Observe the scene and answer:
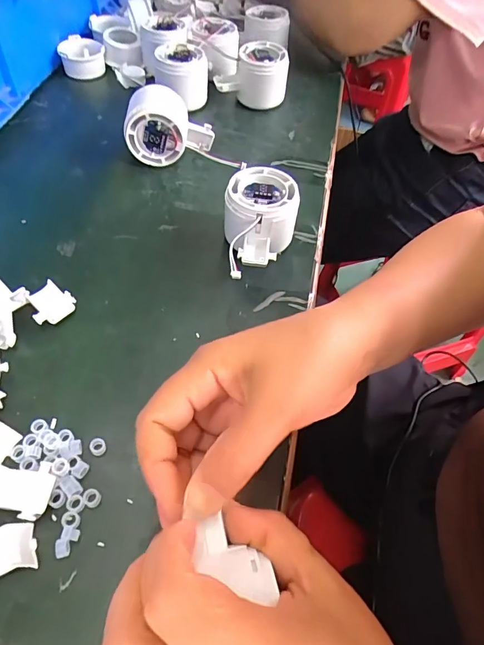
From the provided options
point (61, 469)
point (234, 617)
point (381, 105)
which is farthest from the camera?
point (381, 105)

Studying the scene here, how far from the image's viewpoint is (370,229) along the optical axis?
74.1 cm

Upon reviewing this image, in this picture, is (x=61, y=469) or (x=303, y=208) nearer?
(x=61, y=469)

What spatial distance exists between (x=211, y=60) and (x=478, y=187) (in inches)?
19.51

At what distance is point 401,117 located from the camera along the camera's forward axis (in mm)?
834

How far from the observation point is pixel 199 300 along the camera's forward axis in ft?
1.039

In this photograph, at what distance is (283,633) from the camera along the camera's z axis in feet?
0.443

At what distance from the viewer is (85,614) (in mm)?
202

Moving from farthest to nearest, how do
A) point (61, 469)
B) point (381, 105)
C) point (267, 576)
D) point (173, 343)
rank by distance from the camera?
point (381, 105) → point (173, 343) → point (61, 469) → point (267, 576)

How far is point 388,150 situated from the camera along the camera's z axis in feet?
2.516

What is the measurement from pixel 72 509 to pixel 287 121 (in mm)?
439

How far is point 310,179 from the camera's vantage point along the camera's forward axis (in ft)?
1.369

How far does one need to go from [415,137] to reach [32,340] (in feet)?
2.337

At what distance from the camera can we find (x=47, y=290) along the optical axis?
0.296 metres

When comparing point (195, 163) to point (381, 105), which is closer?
point (195, 163)

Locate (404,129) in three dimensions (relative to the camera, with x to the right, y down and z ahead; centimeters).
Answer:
(30.5, -36.4, 77.6)

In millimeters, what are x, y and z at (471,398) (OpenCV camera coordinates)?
(247, 82, 444)

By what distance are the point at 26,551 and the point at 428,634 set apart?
0.330 metres

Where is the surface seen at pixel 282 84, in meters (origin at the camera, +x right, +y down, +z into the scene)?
(0.047, -0.275, 0.477)

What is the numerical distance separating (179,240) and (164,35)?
0.282 metres

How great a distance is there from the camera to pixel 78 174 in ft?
1.322

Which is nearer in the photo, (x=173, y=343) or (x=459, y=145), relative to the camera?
(x=173, y=343)

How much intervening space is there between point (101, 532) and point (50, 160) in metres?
0.356
